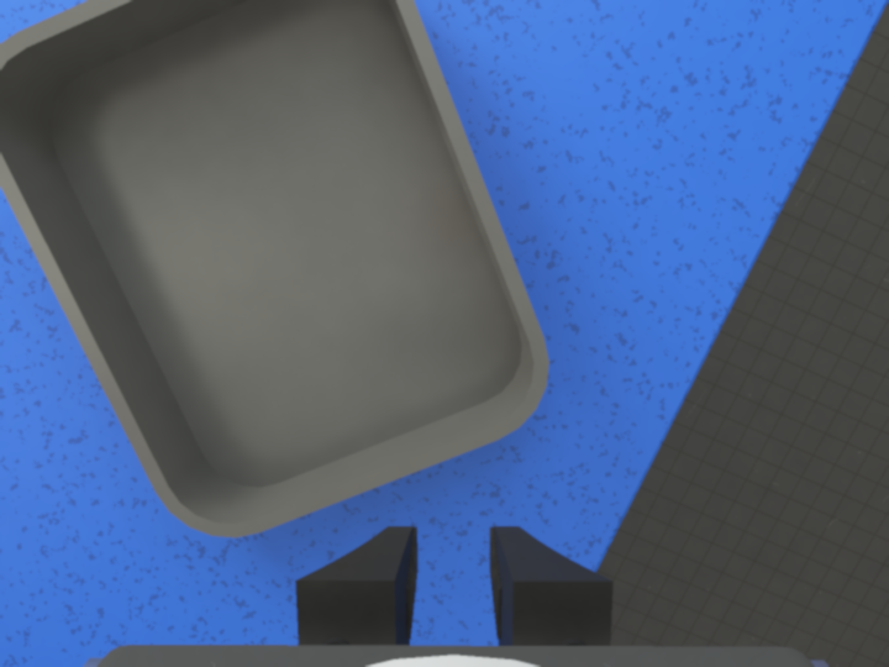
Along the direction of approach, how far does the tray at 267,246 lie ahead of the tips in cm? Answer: approximately 11.1 centimeters
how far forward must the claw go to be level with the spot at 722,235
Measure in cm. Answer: approximately 11.7 centimeters
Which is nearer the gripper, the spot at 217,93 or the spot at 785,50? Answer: the spot at 217,93
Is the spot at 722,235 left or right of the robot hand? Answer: right
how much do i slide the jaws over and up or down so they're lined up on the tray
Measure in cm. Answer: left 7.1 centimeters and up 6.5 centimeters
